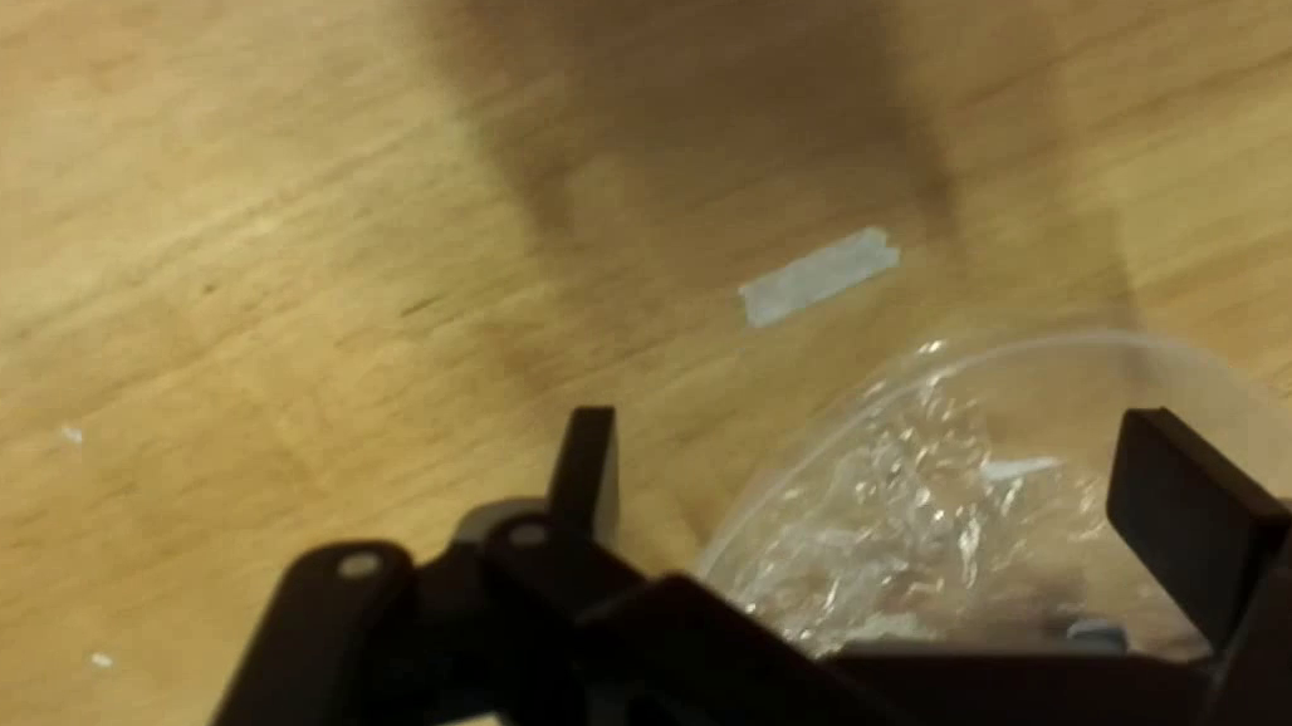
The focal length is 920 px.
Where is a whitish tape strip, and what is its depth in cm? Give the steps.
Position in the image: (817, 278)
Opposite edges: (744, 311), (889, 242)
Apparent size = sqrt((889 - 744)**2 + (311 - 242)**2) = 161 px
Actual size ~ 4.0 cm
Distance = focal length * actual size / apparent size = 920 * 4.0 / 161 = 22.9 cm
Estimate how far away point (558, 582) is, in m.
0.104
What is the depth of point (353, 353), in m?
0.228
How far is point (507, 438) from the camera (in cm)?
24.3
